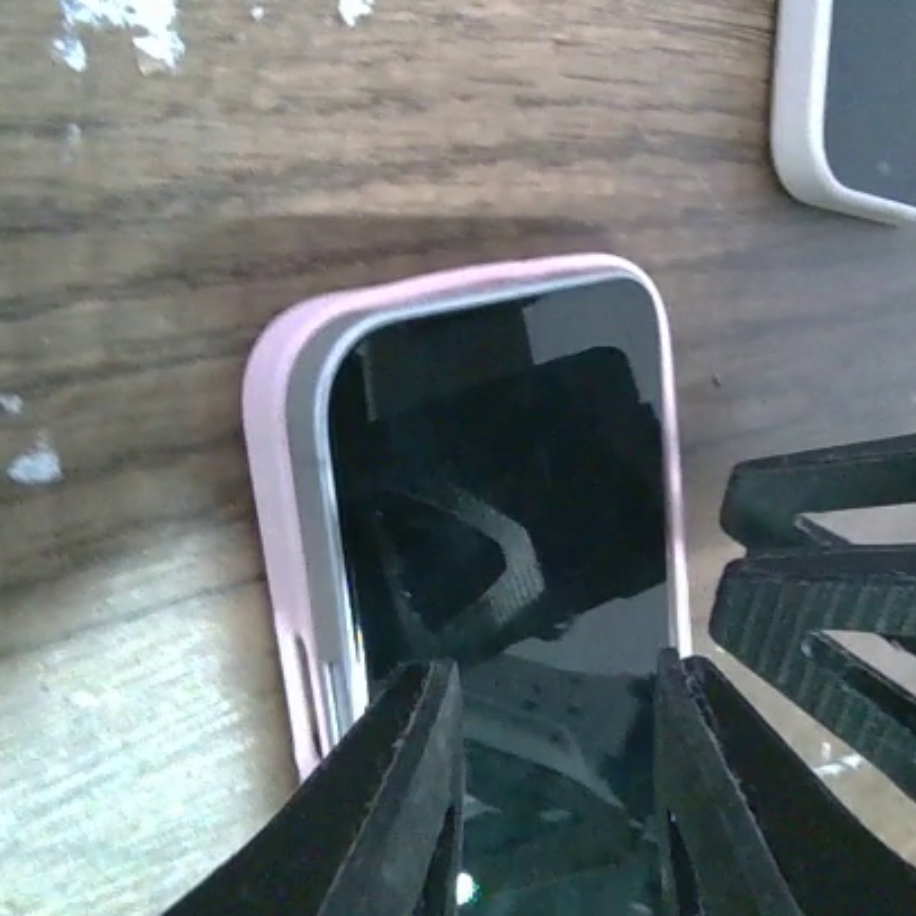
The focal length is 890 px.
Query: Tell me whether the phone seen at (x=462, y=437) is left or right of the end effector.
Result: left
